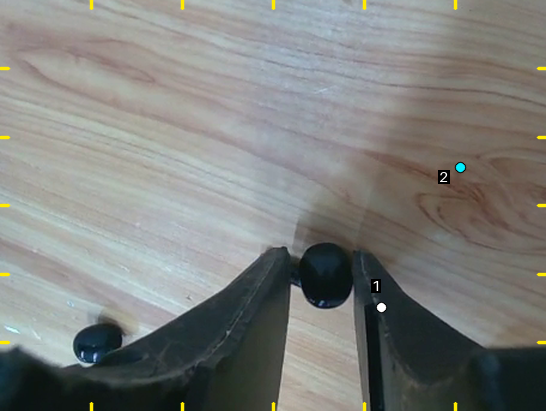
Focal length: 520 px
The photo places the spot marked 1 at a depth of 10 centimetres.
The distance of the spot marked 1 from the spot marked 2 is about 5 centimetres.
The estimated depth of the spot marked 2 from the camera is 12 centimetres.
